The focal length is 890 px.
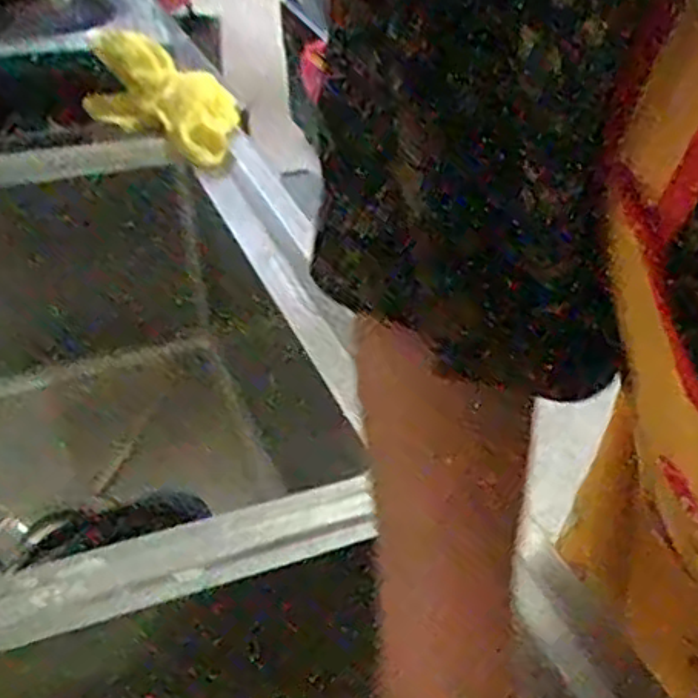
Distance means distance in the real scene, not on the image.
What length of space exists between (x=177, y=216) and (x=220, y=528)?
0.498m

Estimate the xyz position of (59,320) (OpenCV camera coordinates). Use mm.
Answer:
(-264, -22, 870)

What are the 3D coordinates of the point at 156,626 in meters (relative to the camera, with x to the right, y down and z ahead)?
(-0.103, 0.149, 0.476)

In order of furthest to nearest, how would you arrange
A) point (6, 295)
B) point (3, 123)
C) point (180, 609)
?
point (3, 123)
point (6, 295)
point (180, 609)

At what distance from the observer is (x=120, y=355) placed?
94.6 cm

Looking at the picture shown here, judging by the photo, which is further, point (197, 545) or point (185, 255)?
point (185, 255)

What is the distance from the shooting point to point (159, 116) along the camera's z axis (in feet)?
2.986

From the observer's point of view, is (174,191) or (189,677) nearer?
(189,677)

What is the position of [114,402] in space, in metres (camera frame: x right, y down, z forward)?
(-0.243, 0.059, 0.968)

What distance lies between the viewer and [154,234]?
927 mm

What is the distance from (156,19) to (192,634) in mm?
746

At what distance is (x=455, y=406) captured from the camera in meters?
0.387

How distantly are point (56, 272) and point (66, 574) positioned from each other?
423 mm

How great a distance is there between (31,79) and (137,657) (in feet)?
2.146

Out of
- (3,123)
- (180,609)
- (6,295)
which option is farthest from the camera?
(3,123)

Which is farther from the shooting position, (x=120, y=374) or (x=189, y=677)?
(x=120, y=374)

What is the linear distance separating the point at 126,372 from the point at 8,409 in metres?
0.120

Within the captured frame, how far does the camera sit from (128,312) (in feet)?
3.080

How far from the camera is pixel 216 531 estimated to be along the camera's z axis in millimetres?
514

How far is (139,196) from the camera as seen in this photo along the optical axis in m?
0.906

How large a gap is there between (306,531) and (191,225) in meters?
0.521

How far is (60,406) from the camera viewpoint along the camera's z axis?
3.045 feet

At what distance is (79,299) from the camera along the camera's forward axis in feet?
2.921
